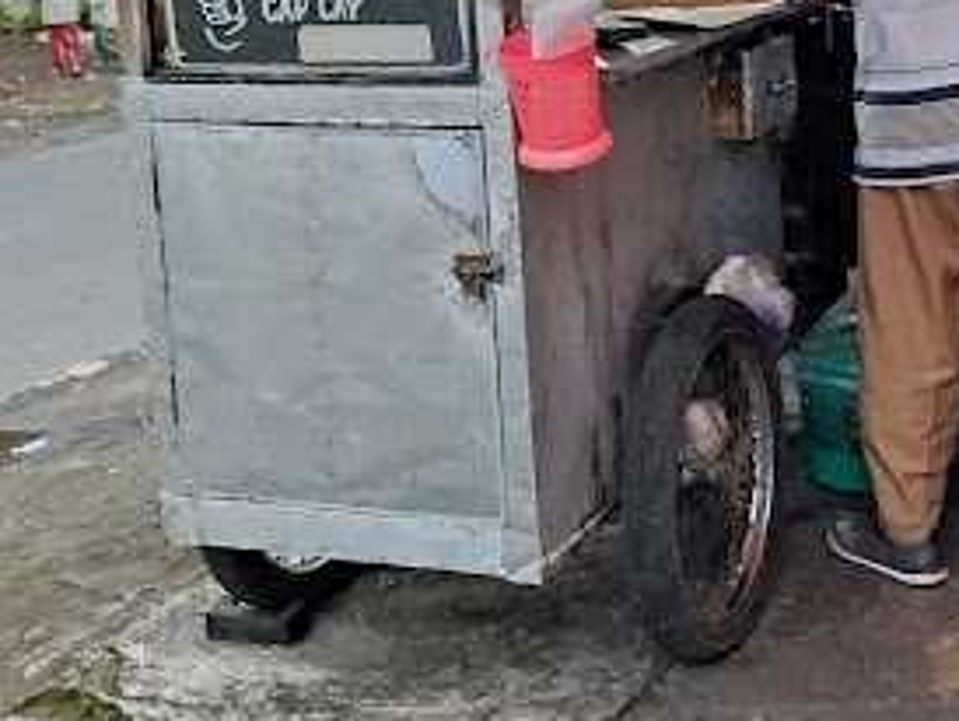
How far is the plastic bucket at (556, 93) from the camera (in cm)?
298.0
